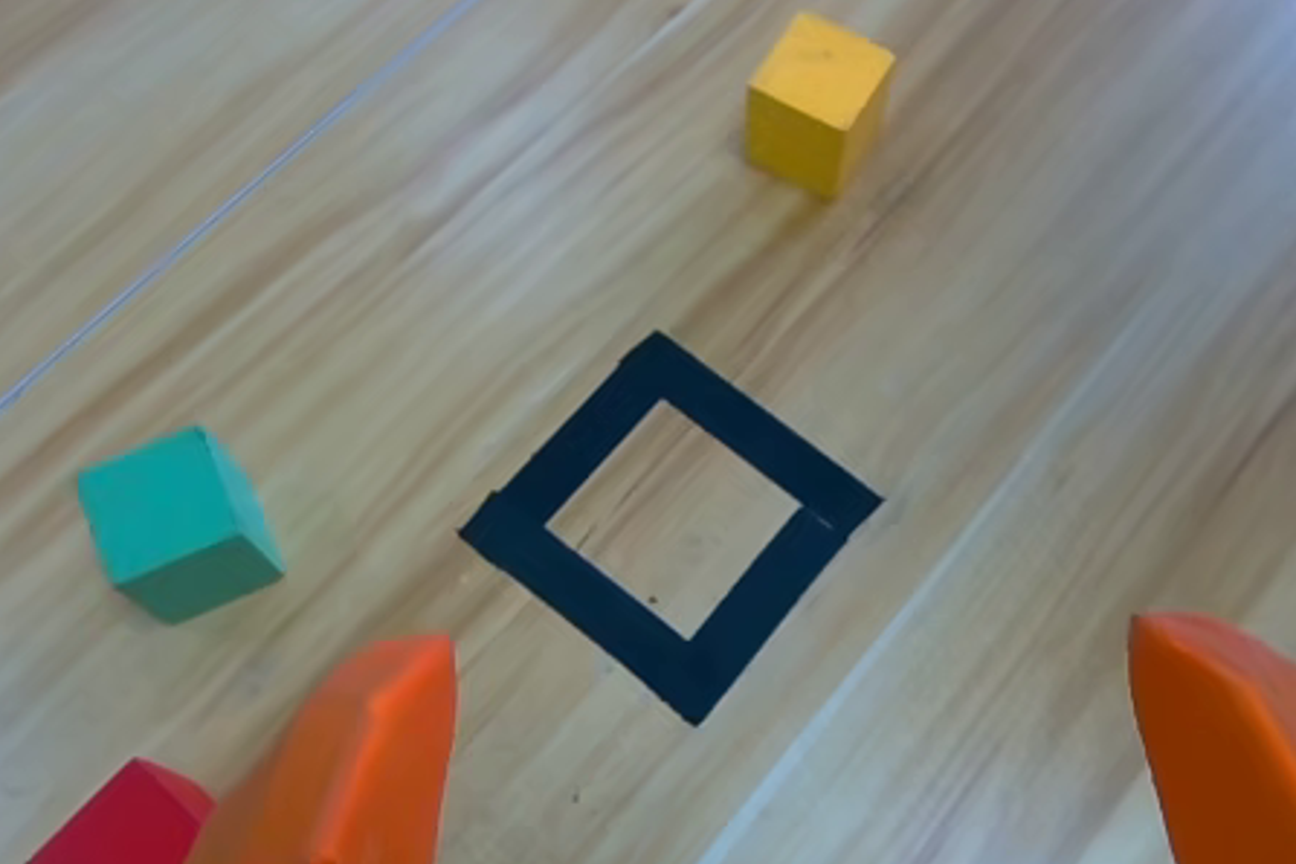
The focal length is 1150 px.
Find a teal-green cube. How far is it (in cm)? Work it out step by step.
Pixel: (181, 520)
Edges: (144, 443), (211, 607)
Span in pixels = √((211 - 144)² + (607 - 443)²) = 177 px
Real span ≈ 5.4 cm
Distance from the camera = focal length · real span / span in pixels = 1150 · 5.4 / 177 = 35.1 cm
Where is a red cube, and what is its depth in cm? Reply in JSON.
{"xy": [114, 859], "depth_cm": 30.6}
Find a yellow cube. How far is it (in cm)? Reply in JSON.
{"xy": [816, 97], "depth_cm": 39.4}
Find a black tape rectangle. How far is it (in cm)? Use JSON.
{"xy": [665, 520], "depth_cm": 38.4}
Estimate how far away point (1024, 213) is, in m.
0.43
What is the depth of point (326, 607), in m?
0.37
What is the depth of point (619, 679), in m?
0.37
